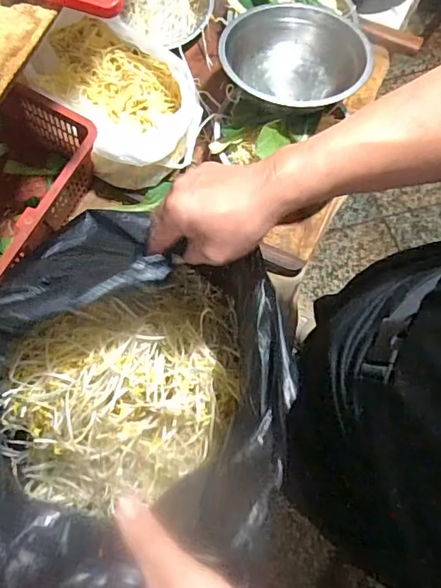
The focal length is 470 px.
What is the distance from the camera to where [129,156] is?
0.591m

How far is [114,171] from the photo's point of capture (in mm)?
623

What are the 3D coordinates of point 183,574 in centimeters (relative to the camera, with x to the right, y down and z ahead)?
(-2.9, 18.0, 34.7)

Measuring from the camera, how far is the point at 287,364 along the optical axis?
444 millimetres

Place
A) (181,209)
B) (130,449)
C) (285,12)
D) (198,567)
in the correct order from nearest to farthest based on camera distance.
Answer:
(198,567), (181,209), (130,449), (285,12)

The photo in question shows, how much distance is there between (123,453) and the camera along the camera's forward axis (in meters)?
0.557

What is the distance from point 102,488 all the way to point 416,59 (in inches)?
30.01

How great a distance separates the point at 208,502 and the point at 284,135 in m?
0.419

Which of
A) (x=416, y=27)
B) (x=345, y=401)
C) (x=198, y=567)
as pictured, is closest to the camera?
(x=198, y=567)

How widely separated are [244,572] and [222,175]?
30.5 centimetres

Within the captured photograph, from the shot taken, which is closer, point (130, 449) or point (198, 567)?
point (198, 567)

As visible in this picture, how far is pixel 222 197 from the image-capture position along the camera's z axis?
38.7cm

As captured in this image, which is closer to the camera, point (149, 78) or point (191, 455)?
point (191, 455)

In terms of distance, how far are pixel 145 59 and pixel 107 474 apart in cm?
57.9

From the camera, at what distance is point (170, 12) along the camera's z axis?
75.0 centimetres

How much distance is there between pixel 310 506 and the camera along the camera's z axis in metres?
0.418

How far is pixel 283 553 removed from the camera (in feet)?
1.322

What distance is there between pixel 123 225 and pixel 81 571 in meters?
0.325

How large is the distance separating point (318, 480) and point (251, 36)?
1.815 ft

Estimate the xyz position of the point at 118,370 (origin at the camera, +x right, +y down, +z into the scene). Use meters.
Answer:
(-0.111, 0.076, 0.508)

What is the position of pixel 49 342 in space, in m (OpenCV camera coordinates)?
(-0.190, 0.050, 0.509)

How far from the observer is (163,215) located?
0.399 m
